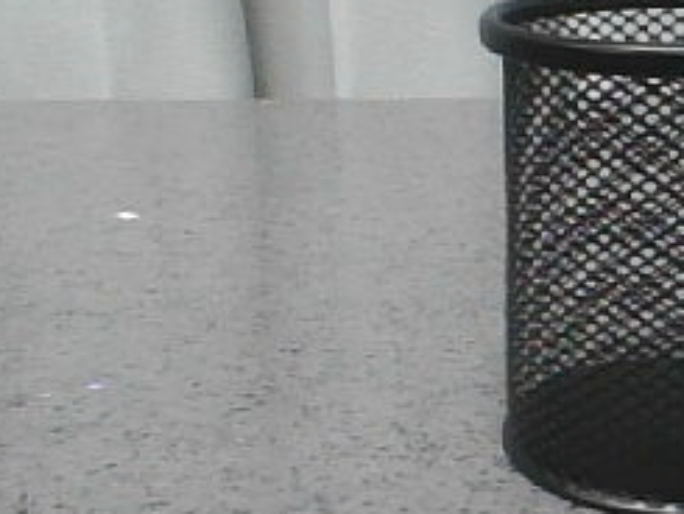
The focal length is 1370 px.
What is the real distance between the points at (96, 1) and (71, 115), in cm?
5.9
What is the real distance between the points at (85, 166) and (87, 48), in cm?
6.1
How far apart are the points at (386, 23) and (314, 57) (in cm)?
6.3
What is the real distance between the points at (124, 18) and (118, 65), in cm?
2.4
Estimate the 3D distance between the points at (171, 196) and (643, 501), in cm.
46.8
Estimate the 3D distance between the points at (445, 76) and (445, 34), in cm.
2.0
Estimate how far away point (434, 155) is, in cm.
68.6
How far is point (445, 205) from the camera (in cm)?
69.5
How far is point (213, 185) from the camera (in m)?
0.685
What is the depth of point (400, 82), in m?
0.673
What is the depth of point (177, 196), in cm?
68.6
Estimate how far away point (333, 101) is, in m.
0.711
